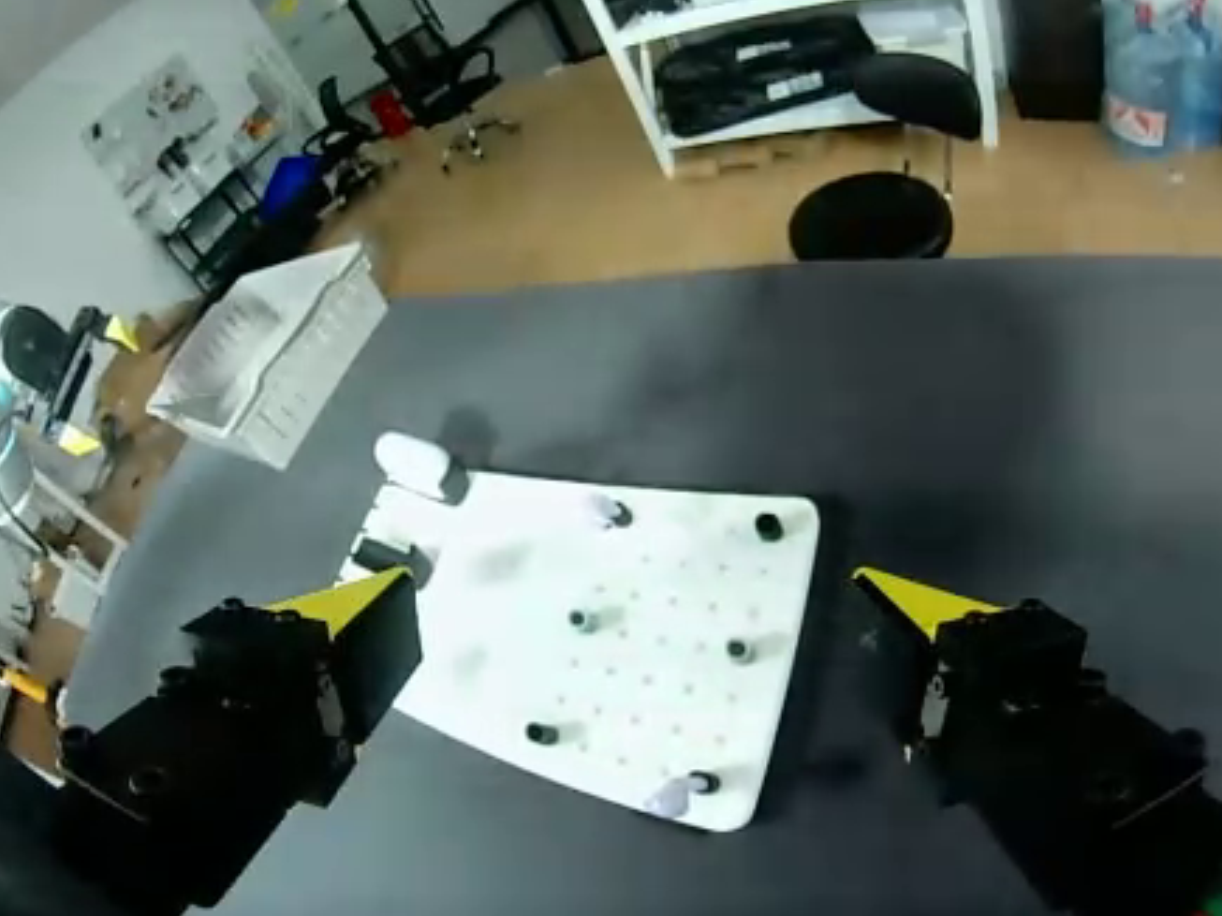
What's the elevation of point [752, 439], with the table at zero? Measured up from the table, point [752, 439] is at 0 mm.
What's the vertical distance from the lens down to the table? The camera is 262 mm above the table.
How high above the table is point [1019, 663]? Point [1019, 663] is 180 mm above the table.
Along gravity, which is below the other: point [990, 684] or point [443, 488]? The one that's lower is point [443, 488].
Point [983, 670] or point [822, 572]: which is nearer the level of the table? Of point [983, 670] and point [822, 572], point [822, 572] is lower.
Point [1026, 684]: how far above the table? Point [1026, 684] is 178 mm above the table.
